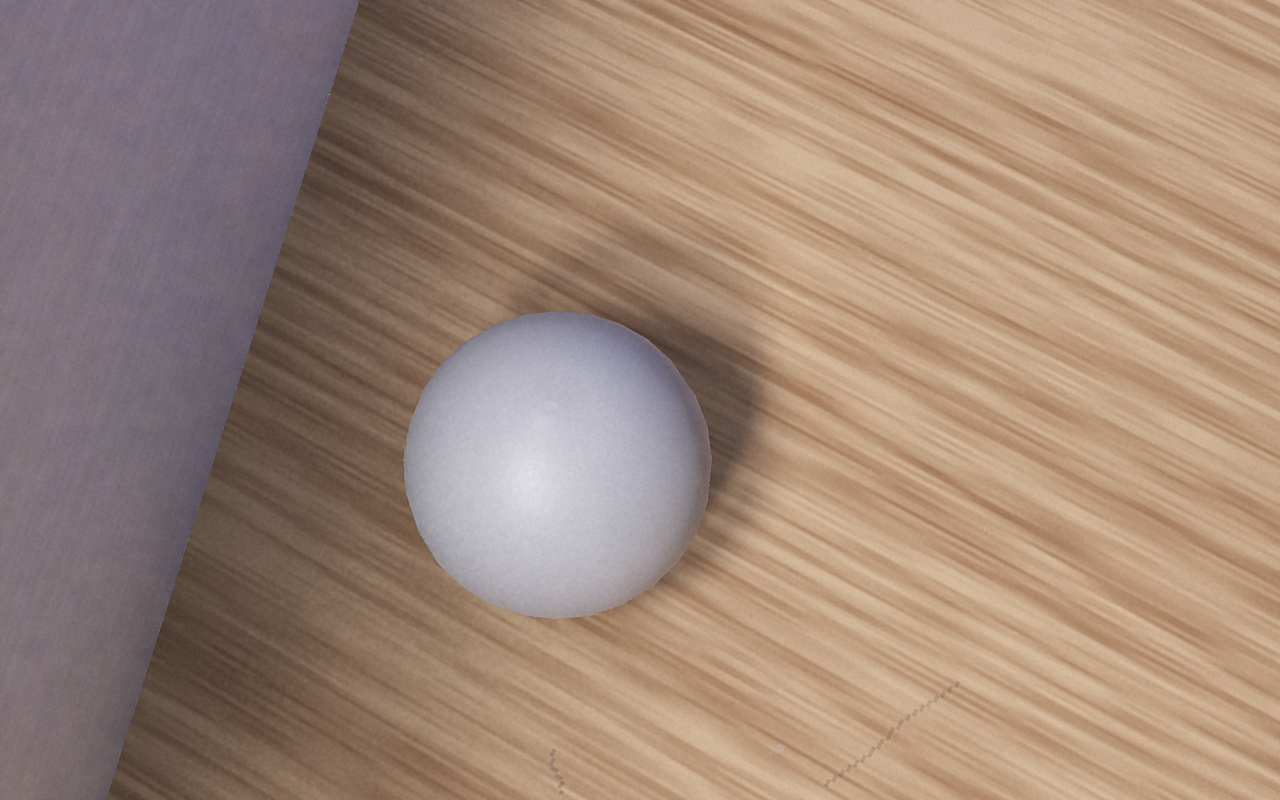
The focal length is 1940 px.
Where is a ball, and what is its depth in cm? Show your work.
Pixel: (557, 465)
Opposite edges: (541, 617), (573, 312)
Apparent size = √((573 - 541)² + (617 - 312)²) = 307 px
Physical size ≈ 5.5 cm
Depth = focal length · physical size / apparent size = 1940 · 5.5 / 307 = 34.8 cm
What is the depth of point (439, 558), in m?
0.349
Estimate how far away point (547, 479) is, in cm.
33.0
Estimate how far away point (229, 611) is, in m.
0.377
